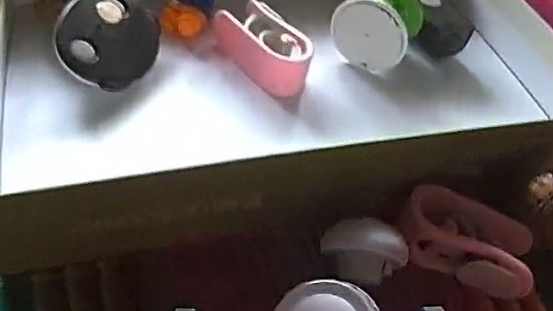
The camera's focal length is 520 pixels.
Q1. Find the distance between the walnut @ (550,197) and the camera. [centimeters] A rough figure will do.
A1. 16 cm

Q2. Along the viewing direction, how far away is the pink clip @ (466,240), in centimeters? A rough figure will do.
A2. 16 cm

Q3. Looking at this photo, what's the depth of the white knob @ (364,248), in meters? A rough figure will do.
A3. 0.14 m

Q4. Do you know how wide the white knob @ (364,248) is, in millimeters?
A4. 20 mm

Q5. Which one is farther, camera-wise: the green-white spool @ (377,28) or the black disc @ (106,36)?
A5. the green-white spool

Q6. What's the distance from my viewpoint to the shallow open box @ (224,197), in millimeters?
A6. 139 mm

